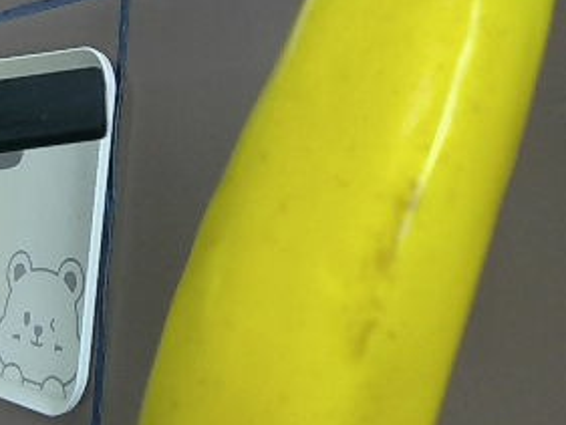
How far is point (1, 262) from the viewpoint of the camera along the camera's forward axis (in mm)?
739

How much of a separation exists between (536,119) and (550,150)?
1.6cm

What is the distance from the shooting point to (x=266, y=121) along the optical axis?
131mm

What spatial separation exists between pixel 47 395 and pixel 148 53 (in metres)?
0.260

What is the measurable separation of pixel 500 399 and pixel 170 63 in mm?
306

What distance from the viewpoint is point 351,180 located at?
120mm

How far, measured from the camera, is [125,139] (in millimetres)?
649

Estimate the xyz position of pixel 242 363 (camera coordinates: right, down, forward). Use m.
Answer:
(-0.005, 0.019, 0.119)

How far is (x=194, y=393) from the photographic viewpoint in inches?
4.83

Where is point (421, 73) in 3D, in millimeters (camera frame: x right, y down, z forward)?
(18, -18, 122)

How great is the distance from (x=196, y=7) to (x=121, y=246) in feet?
0.566

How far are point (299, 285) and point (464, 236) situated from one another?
0.073ft

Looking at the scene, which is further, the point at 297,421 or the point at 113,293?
the point at 113,293

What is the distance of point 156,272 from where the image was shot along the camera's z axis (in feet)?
2.025

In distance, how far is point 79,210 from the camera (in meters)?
0.674

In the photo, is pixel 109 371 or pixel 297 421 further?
pixel 109 371

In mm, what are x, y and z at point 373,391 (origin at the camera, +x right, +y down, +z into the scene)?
(11, 22, 119)

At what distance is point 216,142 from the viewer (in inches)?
23.23

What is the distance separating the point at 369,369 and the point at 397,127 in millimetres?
30

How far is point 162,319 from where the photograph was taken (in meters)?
0.608

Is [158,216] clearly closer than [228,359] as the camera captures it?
No
